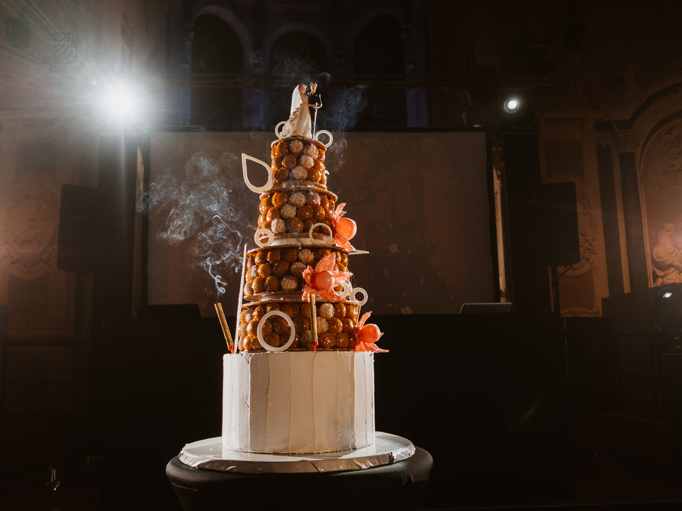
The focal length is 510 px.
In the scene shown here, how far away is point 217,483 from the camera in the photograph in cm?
157

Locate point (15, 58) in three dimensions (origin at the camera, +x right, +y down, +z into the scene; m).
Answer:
(-2.45, -1.49, 3.79)

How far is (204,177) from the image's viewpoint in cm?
520

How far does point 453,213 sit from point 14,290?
15.3 feet

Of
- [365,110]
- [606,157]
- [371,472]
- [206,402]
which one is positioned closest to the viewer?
[371,472]

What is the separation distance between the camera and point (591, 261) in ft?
23.1

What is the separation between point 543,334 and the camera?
125 inches

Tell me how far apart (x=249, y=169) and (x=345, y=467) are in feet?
13.8

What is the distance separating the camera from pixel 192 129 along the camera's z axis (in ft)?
16.5

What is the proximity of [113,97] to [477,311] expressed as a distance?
158 inches

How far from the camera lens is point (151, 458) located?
2965 millimetres

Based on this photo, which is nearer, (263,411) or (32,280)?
(263,411)

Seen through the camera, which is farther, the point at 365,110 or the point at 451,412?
the point at 365,110

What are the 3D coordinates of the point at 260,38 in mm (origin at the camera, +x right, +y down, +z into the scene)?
(-1422, -3816, 8987)

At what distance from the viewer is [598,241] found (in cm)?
710

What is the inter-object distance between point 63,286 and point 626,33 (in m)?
8.16

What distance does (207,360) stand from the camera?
3.08 meters

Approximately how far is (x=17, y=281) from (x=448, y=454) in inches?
185

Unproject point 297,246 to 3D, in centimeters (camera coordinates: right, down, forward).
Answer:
(-17, -4, 202)

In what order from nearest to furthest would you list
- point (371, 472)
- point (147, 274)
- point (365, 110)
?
point (371, 472)
point (147, 274)
point (365, 110)

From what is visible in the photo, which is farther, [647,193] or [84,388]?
[647,193]

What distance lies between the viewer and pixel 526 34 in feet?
22.8

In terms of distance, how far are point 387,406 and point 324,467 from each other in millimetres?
1561
